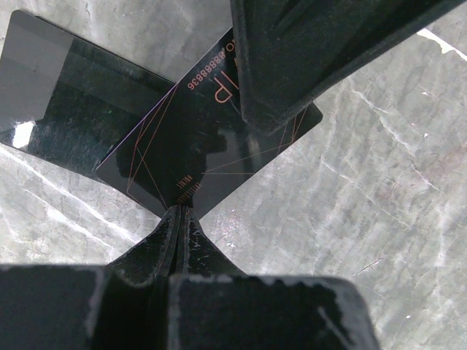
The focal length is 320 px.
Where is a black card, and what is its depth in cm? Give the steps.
Pixel: (191, 152)
Edges: (163, 98), (246, 180)
Size in pixels = √((246 − 163)² + (180 − 98)²) = 117 px
True size ≈ 5.1 cm
Depth = focal length × true size ÷ size in pixels = 320 × 5.1 ÷ 117 = 13.9 cm
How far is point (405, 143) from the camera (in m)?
0.15
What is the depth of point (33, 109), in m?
0.13
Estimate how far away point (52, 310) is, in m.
0.03
